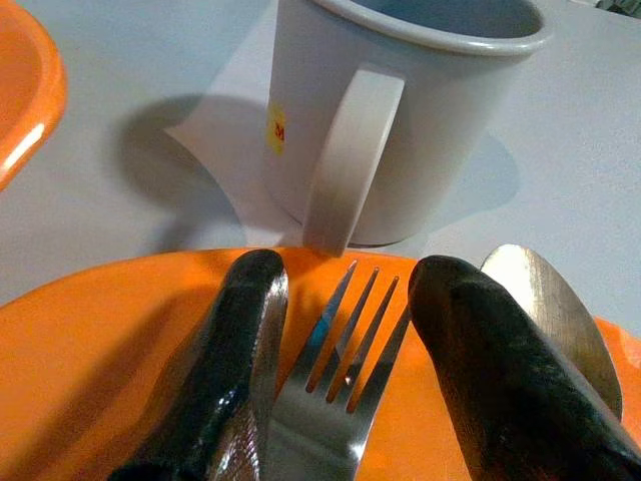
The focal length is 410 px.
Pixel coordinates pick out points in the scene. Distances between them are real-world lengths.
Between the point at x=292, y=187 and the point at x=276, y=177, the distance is 1.0 cm.
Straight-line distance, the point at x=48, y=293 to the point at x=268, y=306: 6.5 cm.
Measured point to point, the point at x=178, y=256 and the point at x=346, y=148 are 6.1 cm apart.
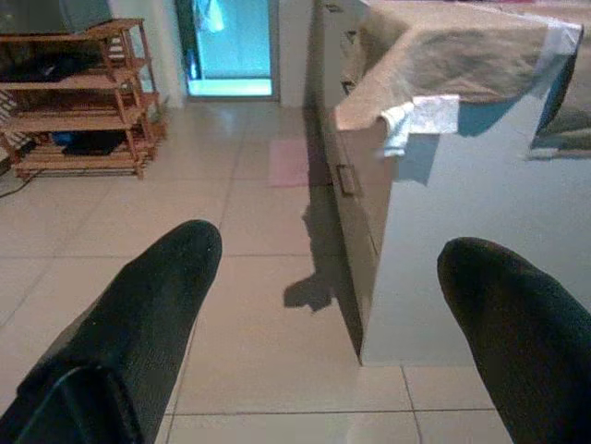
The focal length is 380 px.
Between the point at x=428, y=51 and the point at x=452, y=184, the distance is 22.1 cm.
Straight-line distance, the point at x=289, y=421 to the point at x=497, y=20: 80.5 cm.
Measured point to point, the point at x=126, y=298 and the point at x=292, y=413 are 85.4 cm apart.
